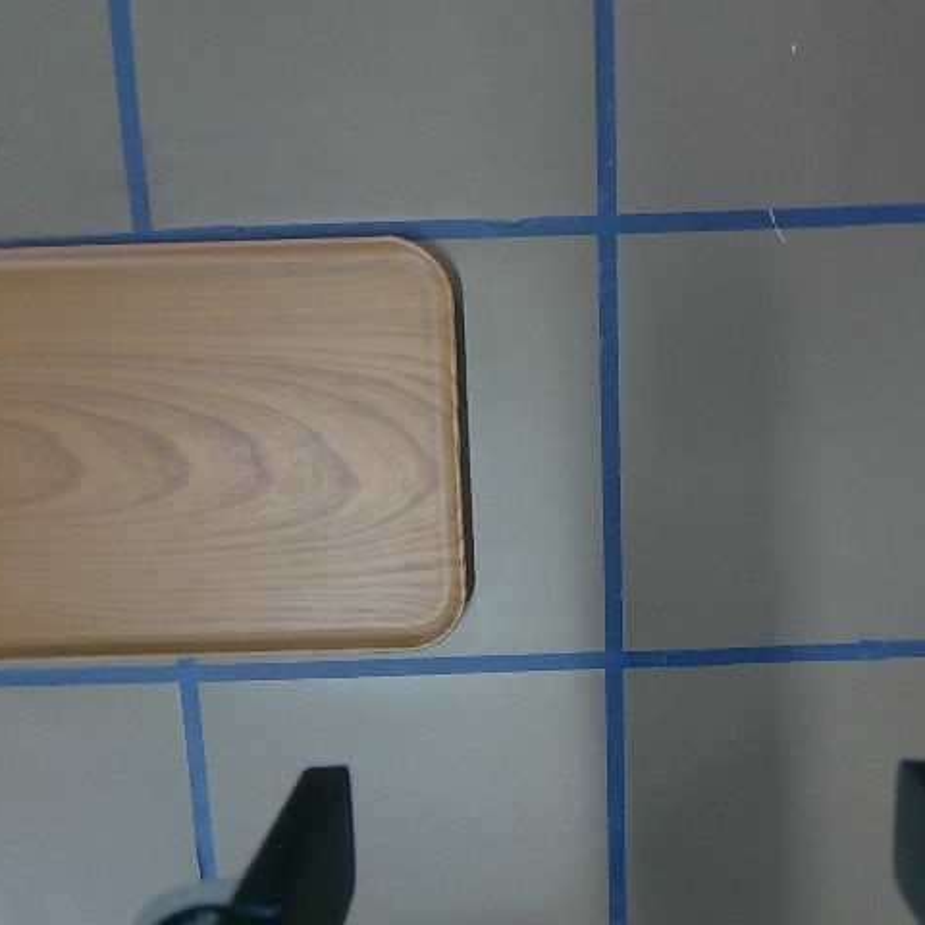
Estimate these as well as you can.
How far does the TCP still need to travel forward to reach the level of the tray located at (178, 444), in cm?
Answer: 32.5 cm
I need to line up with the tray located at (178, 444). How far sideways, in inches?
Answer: left by 8.4 in
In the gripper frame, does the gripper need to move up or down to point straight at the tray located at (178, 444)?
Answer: up
